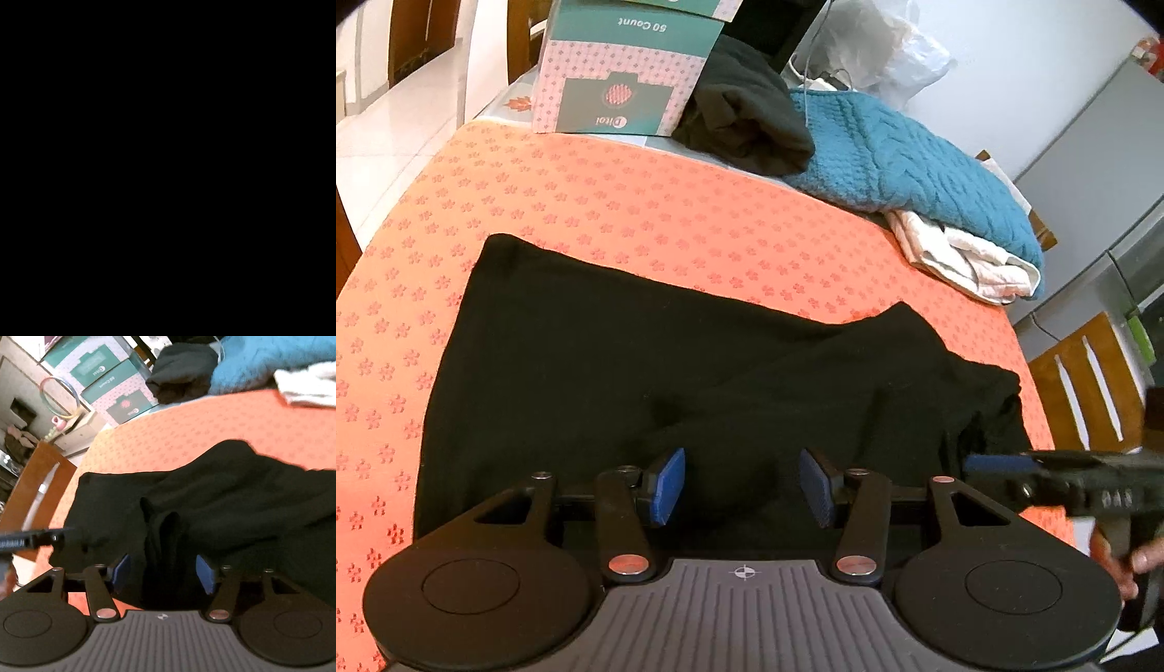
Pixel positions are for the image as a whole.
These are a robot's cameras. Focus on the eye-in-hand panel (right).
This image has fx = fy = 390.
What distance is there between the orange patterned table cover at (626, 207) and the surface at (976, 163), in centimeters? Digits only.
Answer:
56.3
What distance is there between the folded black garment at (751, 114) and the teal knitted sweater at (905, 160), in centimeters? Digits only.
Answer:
21.8
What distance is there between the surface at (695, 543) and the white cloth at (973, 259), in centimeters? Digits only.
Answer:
50.5
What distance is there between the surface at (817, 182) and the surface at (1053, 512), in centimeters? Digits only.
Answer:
51.3
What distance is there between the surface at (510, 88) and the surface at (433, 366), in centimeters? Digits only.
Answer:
38.4
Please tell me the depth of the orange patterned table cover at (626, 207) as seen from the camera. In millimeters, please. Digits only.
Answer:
292
